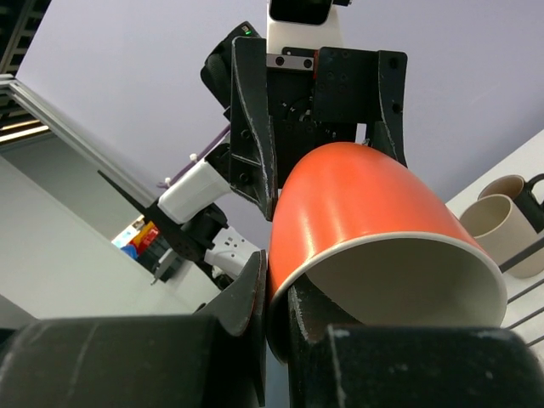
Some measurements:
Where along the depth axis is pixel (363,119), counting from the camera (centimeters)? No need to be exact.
24 centimeters
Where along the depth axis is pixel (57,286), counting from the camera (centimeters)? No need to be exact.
271 centimeters
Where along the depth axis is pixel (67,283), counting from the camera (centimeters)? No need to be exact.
277 centimeters
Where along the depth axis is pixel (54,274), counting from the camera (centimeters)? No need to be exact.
275 centimeters
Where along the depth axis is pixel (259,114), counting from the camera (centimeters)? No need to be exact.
19 centimeters
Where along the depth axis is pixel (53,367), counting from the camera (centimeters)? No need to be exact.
3 centimeters
